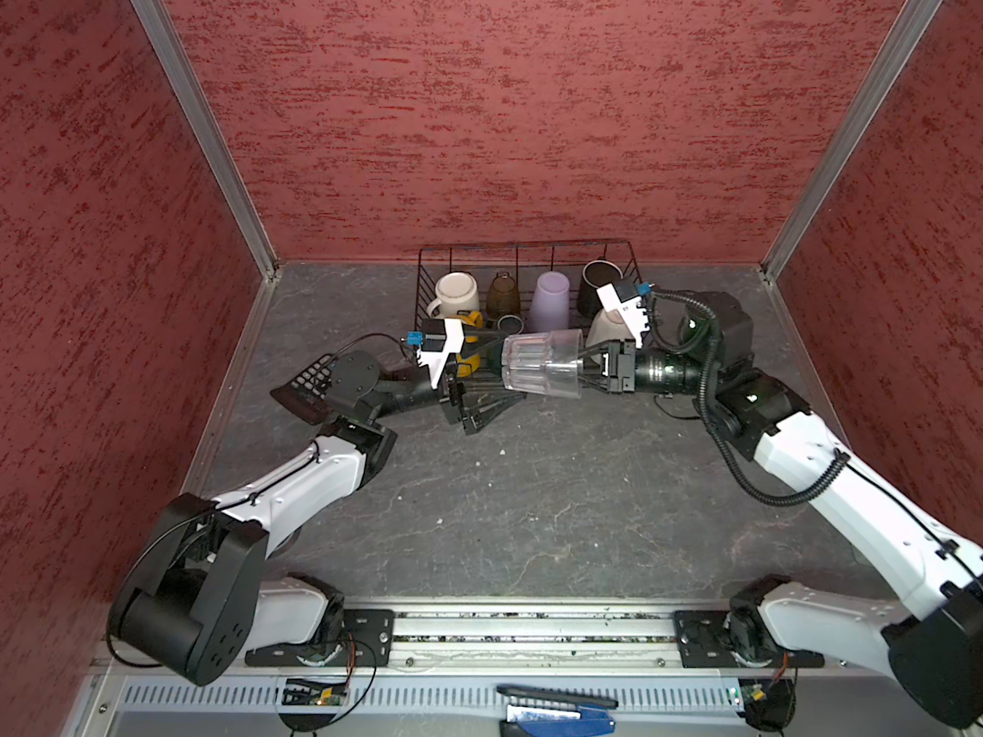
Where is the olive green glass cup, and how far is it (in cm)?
(503, 294), 105.4 cm
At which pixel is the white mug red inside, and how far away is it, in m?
(455, 293), 1.046 m
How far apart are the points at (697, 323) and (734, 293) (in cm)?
70.5
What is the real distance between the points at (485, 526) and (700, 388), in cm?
45.8
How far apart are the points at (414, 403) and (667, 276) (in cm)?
77.5
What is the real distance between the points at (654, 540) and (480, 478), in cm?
30.0
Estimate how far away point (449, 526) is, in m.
0.857
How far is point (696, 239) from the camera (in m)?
1.226
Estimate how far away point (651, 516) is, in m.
0.875
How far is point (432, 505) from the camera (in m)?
0.883
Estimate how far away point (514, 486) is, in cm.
90.4
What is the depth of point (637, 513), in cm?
87.8
